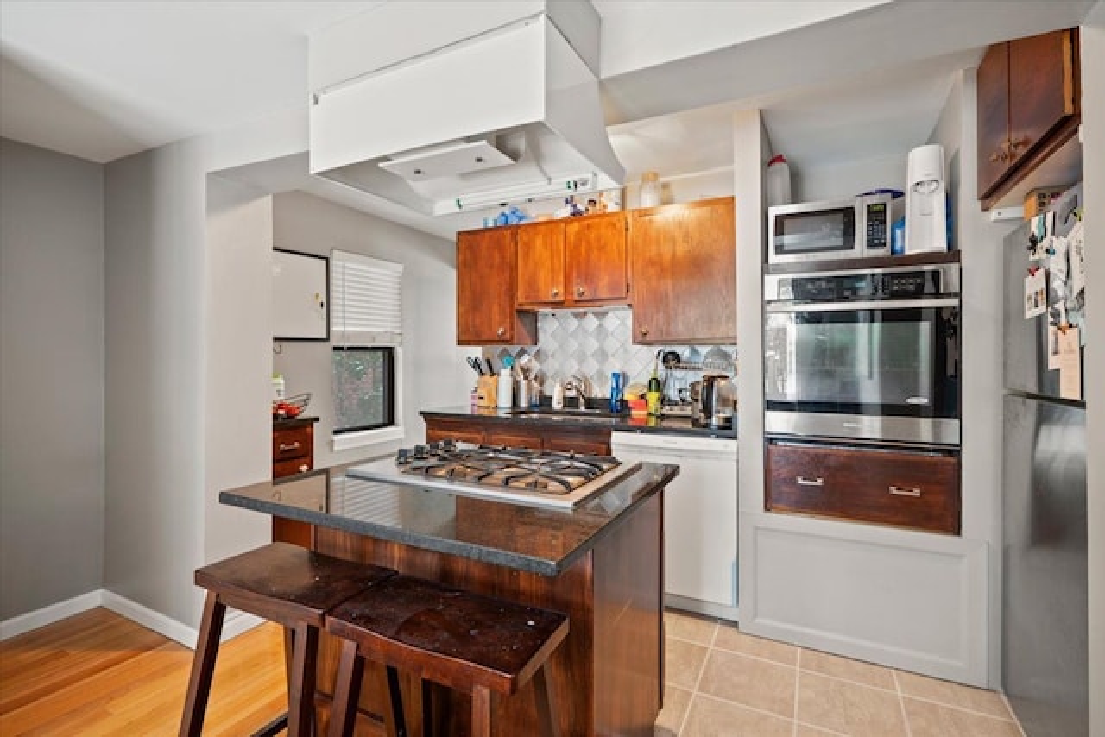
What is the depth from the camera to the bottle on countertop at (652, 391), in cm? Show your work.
Opposite edges: (654, 361), (653, 416)
True span across the view ~ 33.4 cm
Apparent span = sqrt((654 - 653)**2 + (416 - 361)**2) = 55 px
Focal length ~ 550 px
Depth = focal length * true span / apparent span = 550 * 33.4 / 55 = 334.0 cm
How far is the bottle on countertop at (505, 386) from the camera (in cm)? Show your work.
Opposite edges: (505, 354), (505, 410)
True span across the view ~ 37.6 cm
Apparent span = 410 - 354 = 56 px
Depth = focal length * true span / apparent span = 550 * 37.6 / 56 = 369.3 cm
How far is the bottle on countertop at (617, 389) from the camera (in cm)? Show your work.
Opposite edges: (617, 371), (615, 413)
True span across the view ~ 26.7 cm
Apparent span = sqrt((617 - 615)**2 + (413 - 371)**2) = 42 px
Depth = focal length * true span / apparent span = 550 * 26.7 / 42 = 349.6 cm
